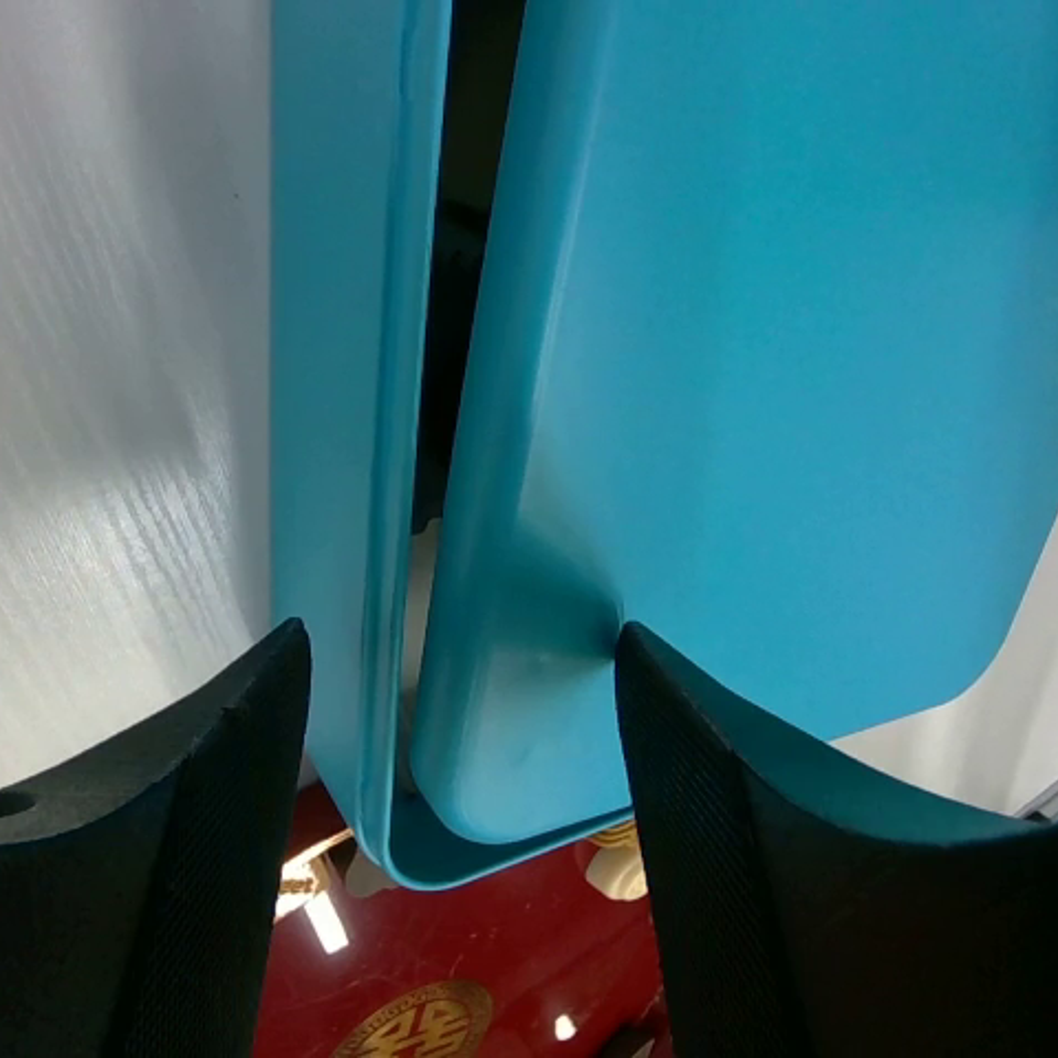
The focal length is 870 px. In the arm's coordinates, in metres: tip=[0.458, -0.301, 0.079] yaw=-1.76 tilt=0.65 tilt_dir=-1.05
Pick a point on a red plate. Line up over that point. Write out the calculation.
Red plate: at (501, 970)
Where the gripper would land: (460, 639)
Gap right in the image ≈ 0.054 m
Gap up in the image ≈ -0.200 m
Image right, in the arm's axes = (cos(yaw), sin(yaw)) = (cos(-1.76), sin(-1.76)) = (-0.188, -0.982)
Image up, in the arm's axes = (-sin(yaw), cos(yaw)) = (0.982, -0.188)
Move = gap right × image right + gap up × image up = 0.054 × (-0.188, -0.982) + (-0.200) × (0.982, -0.188) = (-0.207, -0.015) m
Goal = tip + move = (0.458, -0.301) + (-0.207, -0.015) = (0.251, -0.316) m
Distance to move = √((-0.207)² + (-0.015)²) = 0.208 m
Already lined up (within 0.02 m)? 0.208 ≥ 0.02, so no
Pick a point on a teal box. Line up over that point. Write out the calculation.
Teal box: at (765, 331)
Where the gripper would land: (460, 639)
Gap right in the image ≈ 0.044 m
Gap up in the image ≈ 0.052 m
Image right, in the arm's axes = (cos(yaw), sin(yaw)) = (cos(-1.76), sin(-1.76)) = (-0.188, -0.982)
Image up, in the arm's axes = (-sin(yaw), cos(yaw)) = (0.982, -0.188)
Move = gap right × image right + gap up × image up = 0.044 × (-0.188, -0.982) + 0.052 × (0.982, -0.188) = (0.043, -0.053) m
Goal = tip + move = (0.458, -0.301) + (0.043, -0.053) = (0.501, -0.354) m
Distance to move = √(0.043² + (-0.053)²) = 0.068 m
Already lined up (within 0.02 m)? 0.068 ≥ 0.02, so no
